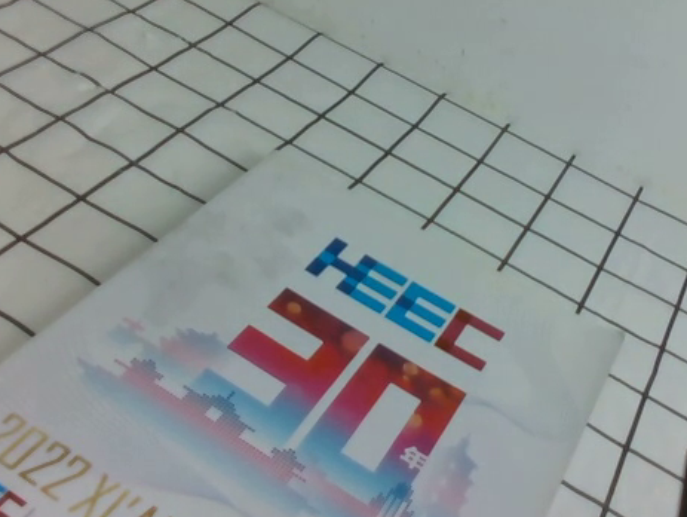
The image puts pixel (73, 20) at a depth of 57 cm.
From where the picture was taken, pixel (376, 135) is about 56 cm away.
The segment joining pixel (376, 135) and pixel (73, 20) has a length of 20 cm.
